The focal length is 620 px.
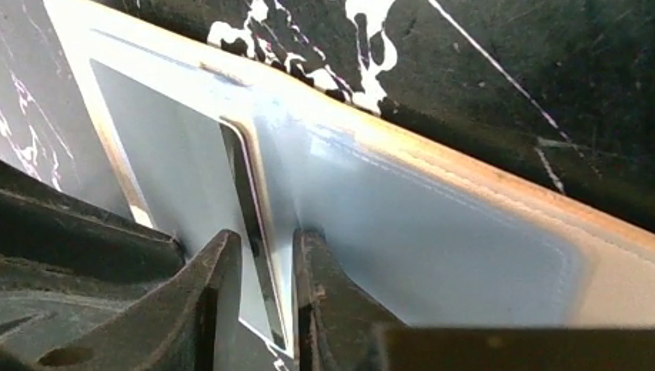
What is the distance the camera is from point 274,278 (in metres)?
0.169

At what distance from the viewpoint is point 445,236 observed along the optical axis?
4.51 inches

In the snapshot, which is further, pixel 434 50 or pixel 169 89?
pixel 169 89

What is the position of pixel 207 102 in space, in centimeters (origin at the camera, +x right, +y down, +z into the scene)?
(-2.7, -1.9, 13.8)

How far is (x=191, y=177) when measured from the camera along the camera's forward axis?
165 mm

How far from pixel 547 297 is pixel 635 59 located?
0.045m

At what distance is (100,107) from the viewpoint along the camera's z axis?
18.3cm

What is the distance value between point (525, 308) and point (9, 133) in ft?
0.876

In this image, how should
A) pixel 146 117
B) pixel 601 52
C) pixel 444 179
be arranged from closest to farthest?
pixel 601 52
pixel 444 179
pixel 146 117

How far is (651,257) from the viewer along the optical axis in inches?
3.54

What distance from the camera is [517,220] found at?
101 mm

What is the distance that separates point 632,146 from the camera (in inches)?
3.33

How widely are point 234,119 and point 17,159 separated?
223 mm

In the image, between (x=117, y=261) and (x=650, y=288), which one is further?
(x=117, y=261)

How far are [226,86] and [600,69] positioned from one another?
0.076m

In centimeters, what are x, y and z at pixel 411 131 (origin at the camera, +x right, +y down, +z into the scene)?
(1.5, -1.0, 11.1)

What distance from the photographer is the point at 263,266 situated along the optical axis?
16.8 centimetres

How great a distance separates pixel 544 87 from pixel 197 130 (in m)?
0.086

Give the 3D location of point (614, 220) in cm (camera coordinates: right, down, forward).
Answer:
(4.2, 0.5, 9.3)

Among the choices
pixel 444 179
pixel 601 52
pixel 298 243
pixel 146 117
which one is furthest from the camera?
pixel 146 117

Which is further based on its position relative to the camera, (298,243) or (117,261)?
(117,261)

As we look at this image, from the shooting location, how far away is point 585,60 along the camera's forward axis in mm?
82
